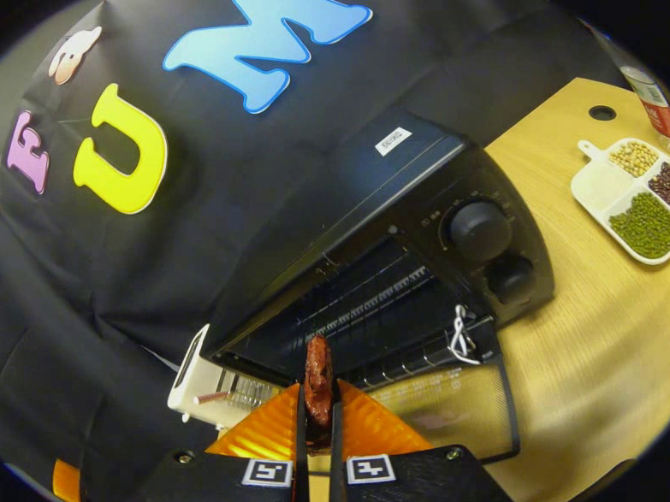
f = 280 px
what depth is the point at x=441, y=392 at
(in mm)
~201 millimeters
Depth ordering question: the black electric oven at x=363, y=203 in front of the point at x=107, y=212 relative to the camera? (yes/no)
Yes
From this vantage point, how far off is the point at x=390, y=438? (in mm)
~77 millimeters
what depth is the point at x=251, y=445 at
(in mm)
~70 millimeters
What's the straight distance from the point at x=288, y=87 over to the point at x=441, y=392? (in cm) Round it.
~51 centimeters
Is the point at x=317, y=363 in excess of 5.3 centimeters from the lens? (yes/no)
Yes
